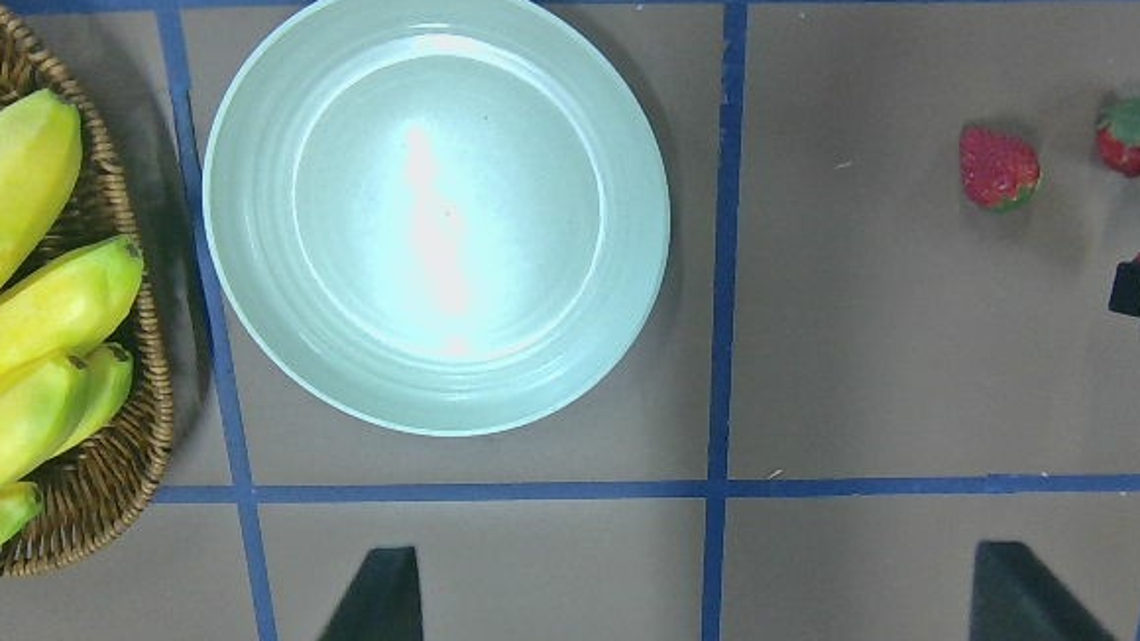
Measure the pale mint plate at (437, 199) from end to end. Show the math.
True size ≈ 19.7 cm
Opposite edges: (268, 38), (604, 374)
Size in the image = √((604 − 268)² + (374 − 38)²) = 475 px
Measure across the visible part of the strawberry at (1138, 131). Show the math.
True size ≈ 3.2 cm
Opposite edges: (1138, 99), (1138, 175)
Size in the image = 175 − 99 = 76 px
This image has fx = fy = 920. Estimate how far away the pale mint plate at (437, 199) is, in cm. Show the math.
Distance from the camera = focal length × true size ÷ size in the image = 920 × 19.7 ÷ 475 = 38.2 cm
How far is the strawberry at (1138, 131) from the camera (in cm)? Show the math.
Distance from the camera = focal length × true size ÷ size in the image = 920 × 3.2 ÷ 76 = 38.7 cm
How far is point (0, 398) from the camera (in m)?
0.36
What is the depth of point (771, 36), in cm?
39.0
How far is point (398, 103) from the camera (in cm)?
39.1
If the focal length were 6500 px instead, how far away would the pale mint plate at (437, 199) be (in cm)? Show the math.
Distance from the camera = focal length × true size ÷ size in the image = 6500 × 19.7 ÷ 475 = 269.6 cm
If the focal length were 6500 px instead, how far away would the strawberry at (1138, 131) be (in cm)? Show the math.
Distance from the camera = focal length × true size ÷ size in the image = 6500 × 3.2 ÷ 76 = 273.7 cm
